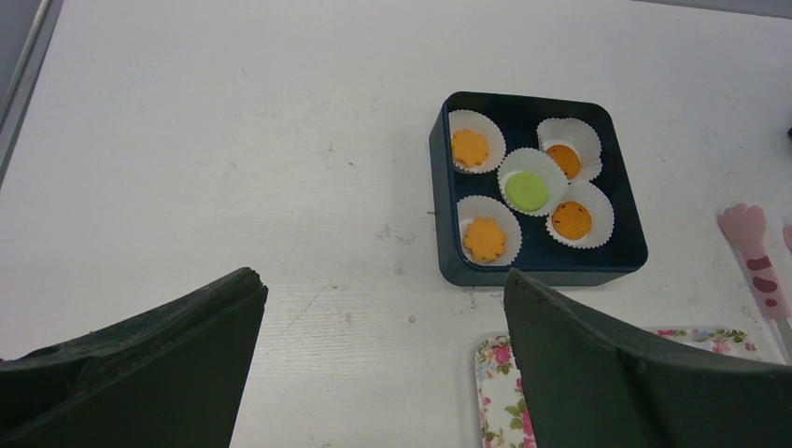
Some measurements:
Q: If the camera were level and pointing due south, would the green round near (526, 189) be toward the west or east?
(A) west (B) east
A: A
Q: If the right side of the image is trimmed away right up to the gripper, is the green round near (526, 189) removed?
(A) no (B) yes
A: B
